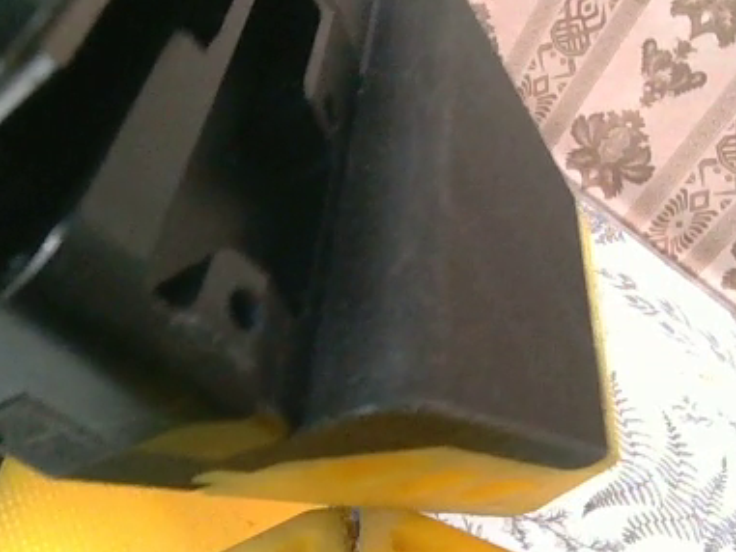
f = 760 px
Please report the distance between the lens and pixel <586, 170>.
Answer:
0.579 m
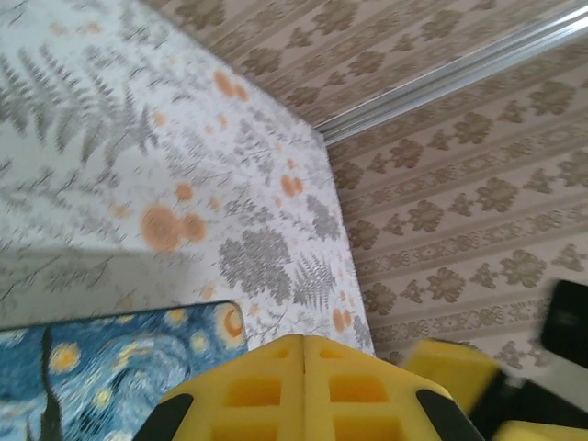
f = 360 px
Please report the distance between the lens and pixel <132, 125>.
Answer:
0.339 m
